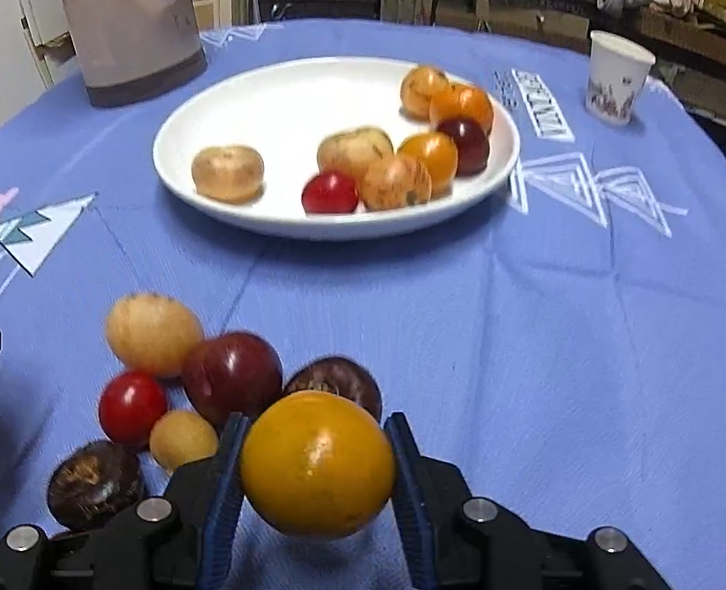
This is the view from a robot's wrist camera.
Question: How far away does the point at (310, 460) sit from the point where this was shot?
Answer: about 9.0 centimetres

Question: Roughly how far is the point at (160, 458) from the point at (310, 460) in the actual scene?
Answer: about 9.6 centimetres

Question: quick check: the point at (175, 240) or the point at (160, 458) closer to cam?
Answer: the point at (160, 458)

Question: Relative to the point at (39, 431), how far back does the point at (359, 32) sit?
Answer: about 36.1 centimetres

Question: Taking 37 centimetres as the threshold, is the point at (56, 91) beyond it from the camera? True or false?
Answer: true

